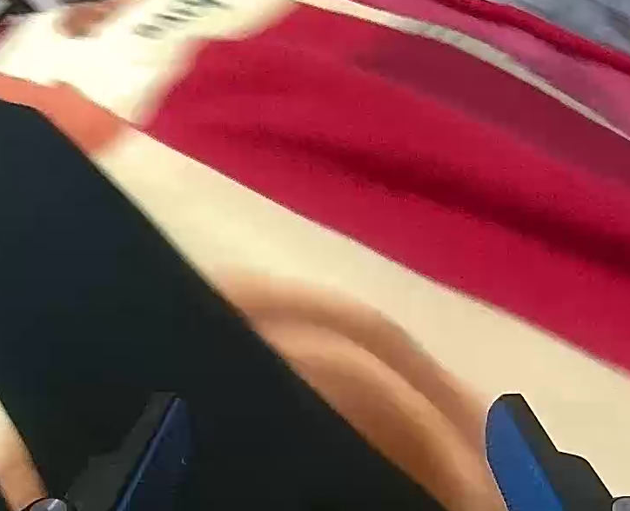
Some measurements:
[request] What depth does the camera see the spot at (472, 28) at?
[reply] Roughly 23.5 cm.
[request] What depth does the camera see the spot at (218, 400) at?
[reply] Roughly 16.0 cm.
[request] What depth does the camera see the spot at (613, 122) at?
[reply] Roughly 19.0 cm.
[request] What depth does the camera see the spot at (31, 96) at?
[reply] Roughly 33.5 cm.
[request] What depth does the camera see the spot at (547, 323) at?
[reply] Roughly 16.3 cm.
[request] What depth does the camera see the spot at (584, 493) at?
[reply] Roughly 7.6 cm.
